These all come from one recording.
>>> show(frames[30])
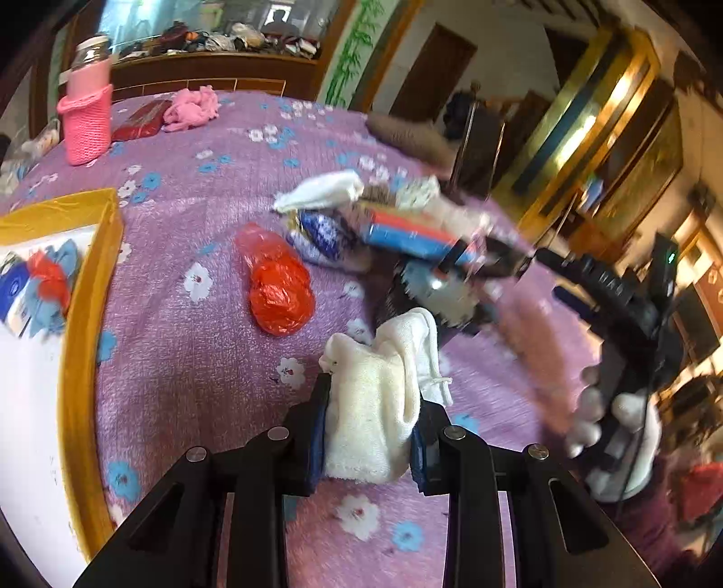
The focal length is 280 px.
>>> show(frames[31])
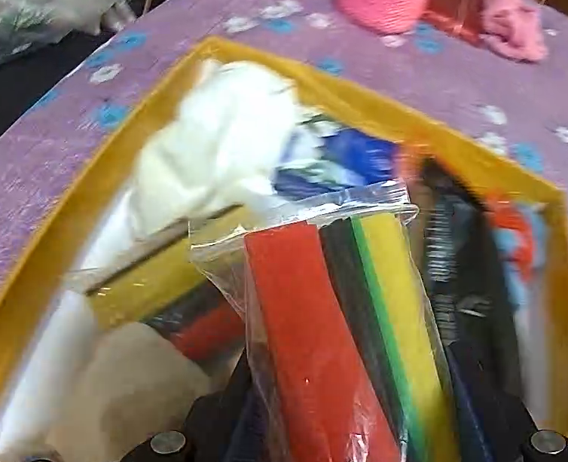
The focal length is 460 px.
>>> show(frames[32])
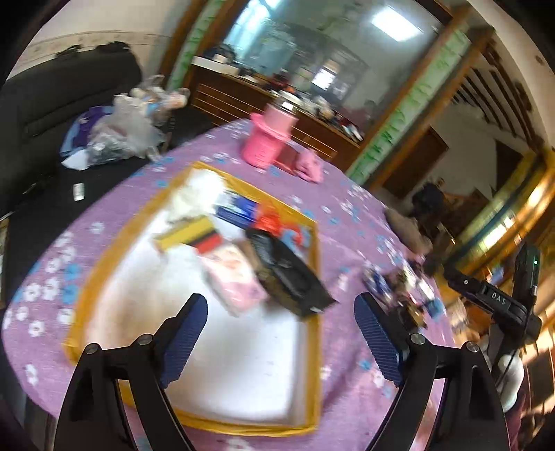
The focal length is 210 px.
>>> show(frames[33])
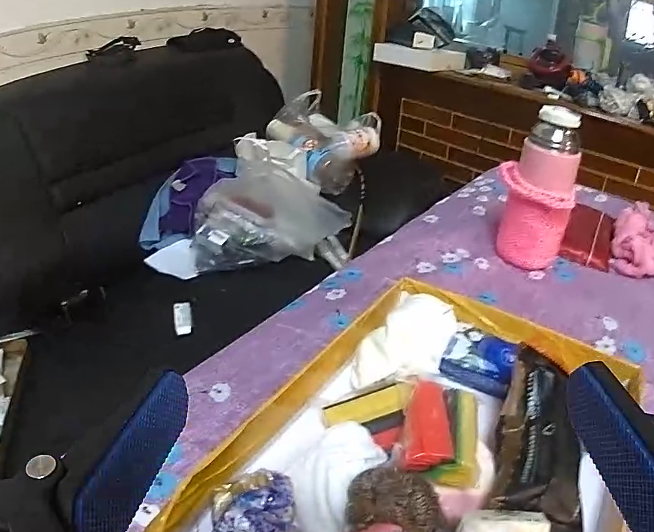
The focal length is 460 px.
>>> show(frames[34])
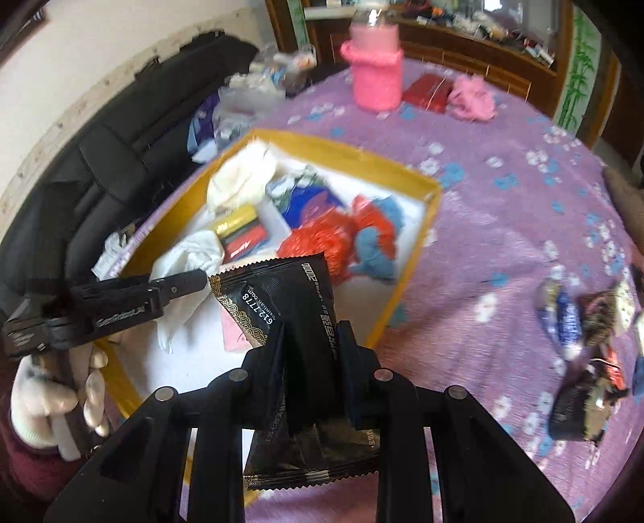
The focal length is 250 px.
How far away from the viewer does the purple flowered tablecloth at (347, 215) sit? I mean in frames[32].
549 mm.
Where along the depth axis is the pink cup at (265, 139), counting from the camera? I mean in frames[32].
442 mm.
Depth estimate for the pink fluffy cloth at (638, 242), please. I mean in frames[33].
498 mm.
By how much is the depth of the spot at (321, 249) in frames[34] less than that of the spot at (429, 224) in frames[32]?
2876 mm.
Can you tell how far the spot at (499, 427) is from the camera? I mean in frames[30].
158 mm.
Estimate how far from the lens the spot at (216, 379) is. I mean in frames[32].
162 mm.
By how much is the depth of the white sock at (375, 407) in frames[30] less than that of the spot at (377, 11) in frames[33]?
1246 mm.
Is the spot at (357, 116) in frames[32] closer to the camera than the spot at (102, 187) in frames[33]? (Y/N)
N.
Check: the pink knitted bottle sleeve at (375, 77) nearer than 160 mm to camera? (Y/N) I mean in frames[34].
N.
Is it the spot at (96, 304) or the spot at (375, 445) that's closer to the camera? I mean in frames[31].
The spot at (375, 445).
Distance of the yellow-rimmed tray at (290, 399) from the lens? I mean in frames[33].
285 mm.
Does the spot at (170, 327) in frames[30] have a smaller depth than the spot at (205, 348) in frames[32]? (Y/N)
Y.
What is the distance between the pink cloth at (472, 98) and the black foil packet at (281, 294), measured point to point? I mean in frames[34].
427 mm.
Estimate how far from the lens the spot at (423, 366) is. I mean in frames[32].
53 mm.
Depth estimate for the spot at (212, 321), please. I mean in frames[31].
145 mm.
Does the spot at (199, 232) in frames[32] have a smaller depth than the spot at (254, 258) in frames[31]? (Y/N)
N.
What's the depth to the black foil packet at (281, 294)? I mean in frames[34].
113 mm.
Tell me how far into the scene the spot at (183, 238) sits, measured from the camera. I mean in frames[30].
157 mm.
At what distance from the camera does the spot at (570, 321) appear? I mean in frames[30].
291 mm.
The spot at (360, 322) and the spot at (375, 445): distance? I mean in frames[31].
26 mm.
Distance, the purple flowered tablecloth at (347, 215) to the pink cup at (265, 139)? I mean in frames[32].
286 mm.
